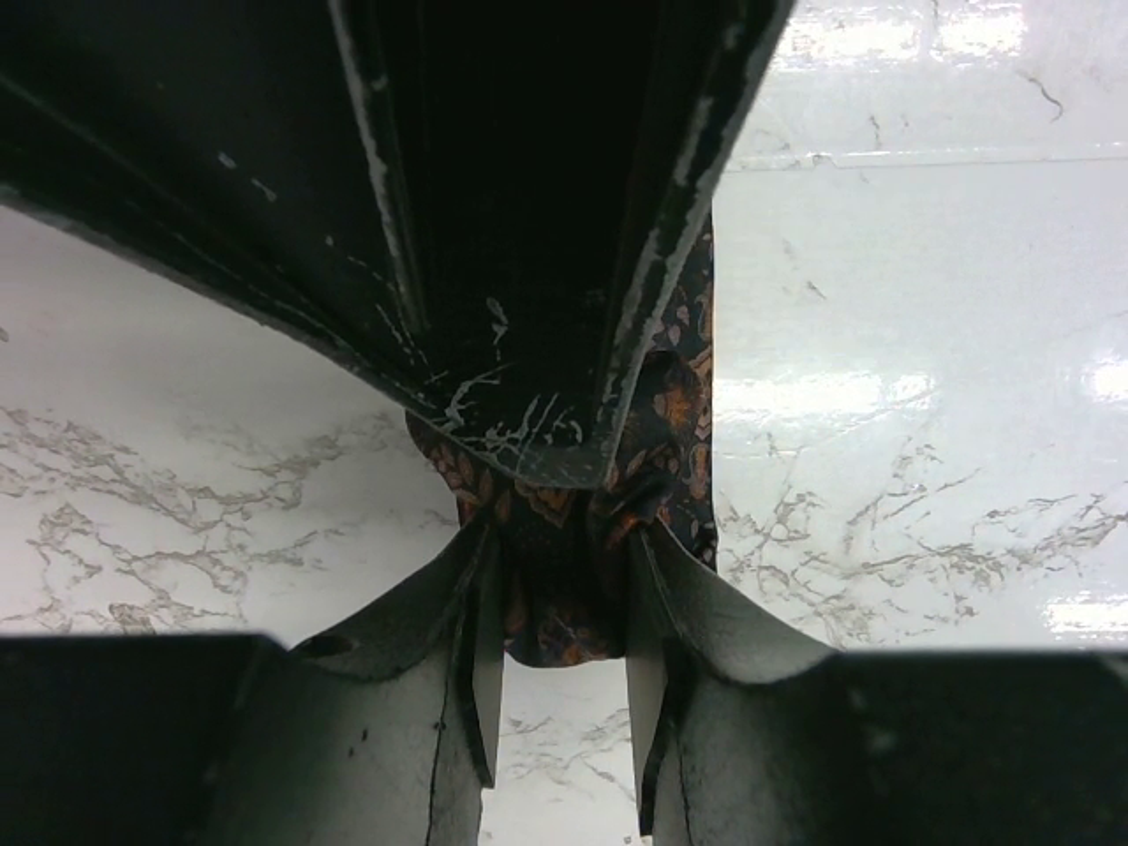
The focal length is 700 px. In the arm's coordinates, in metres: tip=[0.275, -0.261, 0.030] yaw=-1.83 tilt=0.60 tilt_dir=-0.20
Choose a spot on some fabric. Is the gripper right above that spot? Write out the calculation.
Fabric: pixel (561, 536)
Going straight down, the gripper lands at: (566, 512)
Offset right in the picture ~ 0.000 m
Offset up in the picture ~ 0.007 m (as if seen from straight overhead; perspective puts the point's pixel below the landing spot)
Picture right, in the arm's axes = (cos(yaw), sin(yaw)) = (cos(-1.83), sin(-1.83)) = (-0.256, -0.967)
Picture up, in the arm's axes = (-sin(yaw), cos(yaw)) = (0.967, -0.256)
Move = offset right * picture right + offset up * picture up = 0.000 * (-0.256, -0.967) + 0.007 * (0.967, -0.256) = (0.007, -0.002) m
Target = tip + move = (0.275, -0.261) + (0.007, -0.002) = (0.282, -0.263) m
Distance to move = sqrt(0.007**2 + (-0.002)**2) = 0.007 m
Lined up (within 0.02 m)? 0.007 < 0.02, so yes
